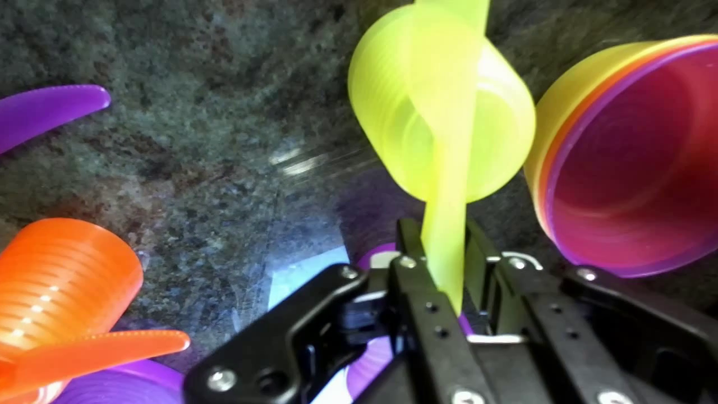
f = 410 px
farther from viewpoint the yellow knife at (453,100) vs point (668,164) ... point (668,164)
spatial distance the yellow knife at (453,100) to point (668,164) (millimeters) ... 183
camera-nearest of point (175,372) and point (380,110) ... point (380,110)
d(point (22,290), point (65,368)) (millimeters) ... 52
real distance point (263,128) to point (175,372) (millimeters) ... 214
